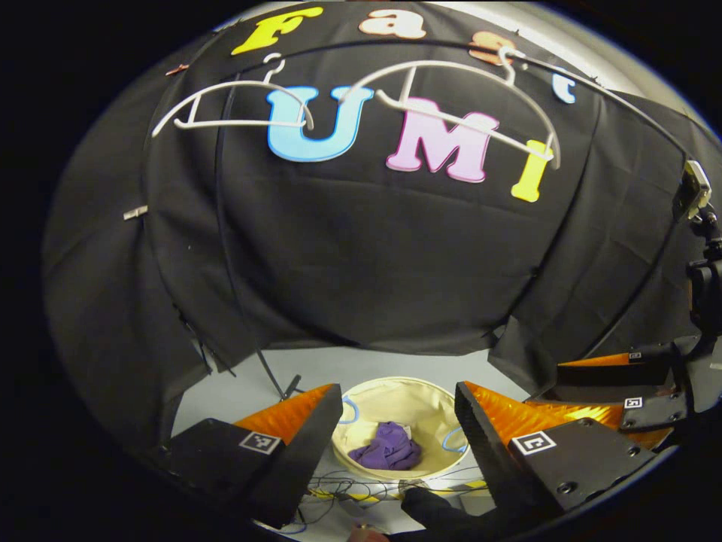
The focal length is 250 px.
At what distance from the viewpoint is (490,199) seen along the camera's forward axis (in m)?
0.758

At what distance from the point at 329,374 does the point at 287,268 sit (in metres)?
0.691

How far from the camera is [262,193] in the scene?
2.400 feet

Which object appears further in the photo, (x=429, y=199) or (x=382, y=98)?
(x=429, y=199)

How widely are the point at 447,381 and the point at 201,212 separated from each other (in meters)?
1.451

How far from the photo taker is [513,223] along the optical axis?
81.2 cm

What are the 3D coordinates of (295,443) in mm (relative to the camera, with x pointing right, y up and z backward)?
(-31, -79, -72)

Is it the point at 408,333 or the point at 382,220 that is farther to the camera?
the point at 408,333

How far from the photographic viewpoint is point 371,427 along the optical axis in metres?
0.742

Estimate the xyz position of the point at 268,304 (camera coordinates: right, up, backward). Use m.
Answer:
(-0.431, -0.170, -1.049)

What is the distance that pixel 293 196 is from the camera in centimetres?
75.2

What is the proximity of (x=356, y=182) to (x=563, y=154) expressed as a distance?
844 millimetres

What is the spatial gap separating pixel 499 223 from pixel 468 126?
1.470 ft

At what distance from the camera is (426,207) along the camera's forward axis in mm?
793

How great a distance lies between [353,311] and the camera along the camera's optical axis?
3.609ft

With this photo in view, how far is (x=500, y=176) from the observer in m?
0.697

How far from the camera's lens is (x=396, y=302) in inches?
42.13

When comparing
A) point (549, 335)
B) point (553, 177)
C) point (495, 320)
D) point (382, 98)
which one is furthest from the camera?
point (495, 320)

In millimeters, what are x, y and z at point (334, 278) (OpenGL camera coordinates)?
(-110, -36, -975)

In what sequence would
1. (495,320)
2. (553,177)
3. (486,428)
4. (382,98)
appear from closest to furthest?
(486,428)
(382,98)
(553,177)
(495,320)

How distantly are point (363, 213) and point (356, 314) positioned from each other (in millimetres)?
548

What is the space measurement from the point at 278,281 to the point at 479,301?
947 mm
